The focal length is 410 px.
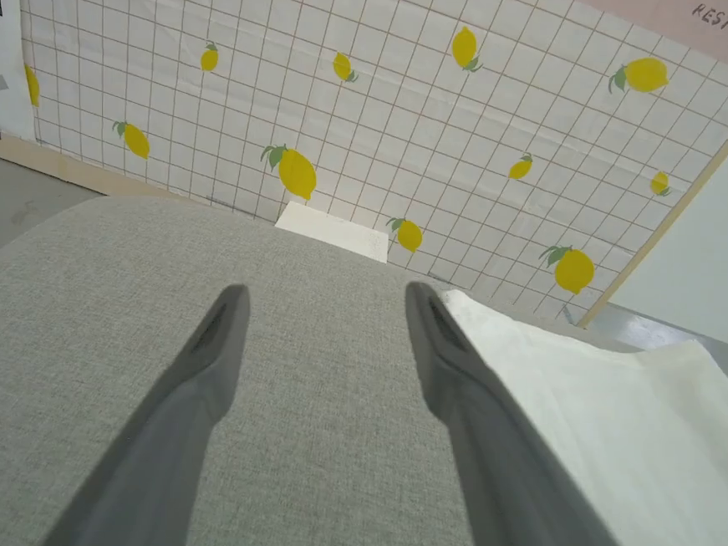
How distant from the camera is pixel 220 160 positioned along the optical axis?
818mm

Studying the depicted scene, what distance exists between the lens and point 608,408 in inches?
11.10

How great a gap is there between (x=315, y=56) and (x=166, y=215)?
1.670 feet

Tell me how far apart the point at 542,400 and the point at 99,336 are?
0.257m

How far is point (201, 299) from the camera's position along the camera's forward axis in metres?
0.248

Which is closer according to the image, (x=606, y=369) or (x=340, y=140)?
(x=606, y=369)

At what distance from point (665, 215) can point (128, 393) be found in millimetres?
928

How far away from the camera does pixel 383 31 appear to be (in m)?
0.678

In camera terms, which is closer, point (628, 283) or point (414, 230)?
point (414, 230)

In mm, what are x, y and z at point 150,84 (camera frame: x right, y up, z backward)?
(-411, 365, -741)

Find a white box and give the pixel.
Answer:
(333, 230)

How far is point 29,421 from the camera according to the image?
155 millimetres

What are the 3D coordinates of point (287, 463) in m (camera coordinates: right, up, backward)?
(-0.033, -0.083, -0.177)

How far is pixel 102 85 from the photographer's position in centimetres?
74.6

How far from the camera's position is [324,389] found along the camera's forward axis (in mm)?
216

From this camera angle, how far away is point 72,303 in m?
0.214

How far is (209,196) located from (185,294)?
2.227ft

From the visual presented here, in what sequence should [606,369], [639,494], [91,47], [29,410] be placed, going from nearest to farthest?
[29,410] → [639,494] → [606,369] → [91,47]
